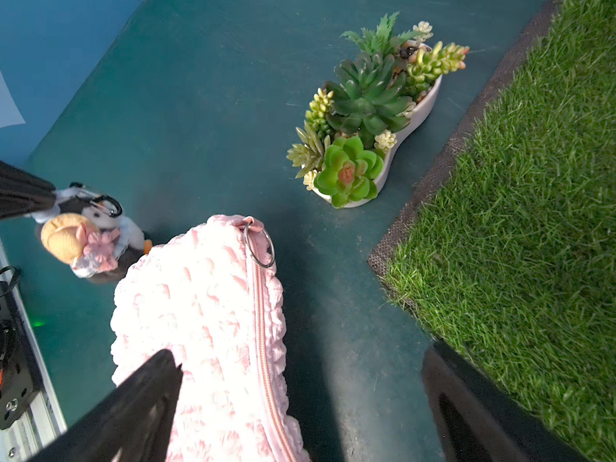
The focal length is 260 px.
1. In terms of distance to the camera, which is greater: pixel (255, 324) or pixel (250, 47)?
Pixel (250, 47).
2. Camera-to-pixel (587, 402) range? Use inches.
7.3 inches.
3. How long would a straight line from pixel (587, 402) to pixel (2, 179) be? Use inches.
16.9 inches.
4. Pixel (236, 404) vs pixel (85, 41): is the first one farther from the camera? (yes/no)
No.
